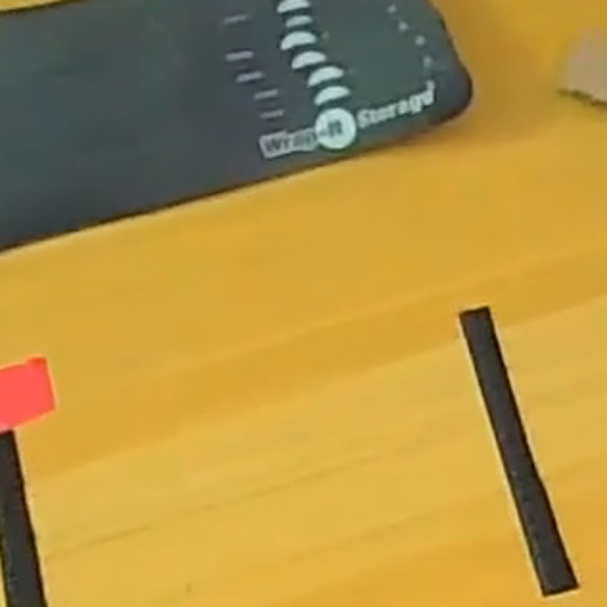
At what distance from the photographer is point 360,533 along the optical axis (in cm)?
34.8

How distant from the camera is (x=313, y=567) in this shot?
34.5cm

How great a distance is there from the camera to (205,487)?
13.92 inches

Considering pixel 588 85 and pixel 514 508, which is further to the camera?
pixel 588 85

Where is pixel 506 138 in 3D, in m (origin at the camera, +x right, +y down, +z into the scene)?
(0.063, -0.051, 0.383)

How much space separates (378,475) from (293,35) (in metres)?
0.14

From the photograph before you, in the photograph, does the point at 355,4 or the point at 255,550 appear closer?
the point at 255,550

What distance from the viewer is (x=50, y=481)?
0.35 metres

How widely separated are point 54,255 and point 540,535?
16.6 centimetres

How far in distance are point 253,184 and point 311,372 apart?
0.209ft

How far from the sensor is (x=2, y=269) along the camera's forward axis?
38.2 cm

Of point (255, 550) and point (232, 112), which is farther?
point (232, 112)

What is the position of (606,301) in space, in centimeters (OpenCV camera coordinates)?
(9.0, -0.1, 36.4)

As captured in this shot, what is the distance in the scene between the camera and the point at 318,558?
346 millimetres

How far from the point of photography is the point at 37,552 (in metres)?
0.35

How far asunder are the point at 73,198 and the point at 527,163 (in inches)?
5.52

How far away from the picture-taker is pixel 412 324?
368 mm

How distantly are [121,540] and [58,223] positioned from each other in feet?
0.33

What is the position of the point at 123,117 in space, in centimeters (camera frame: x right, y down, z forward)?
(-5.7, -5.9, 39.8)

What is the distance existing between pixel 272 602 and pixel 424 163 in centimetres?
13.8

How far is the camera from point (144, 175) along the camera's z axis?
0.39 m
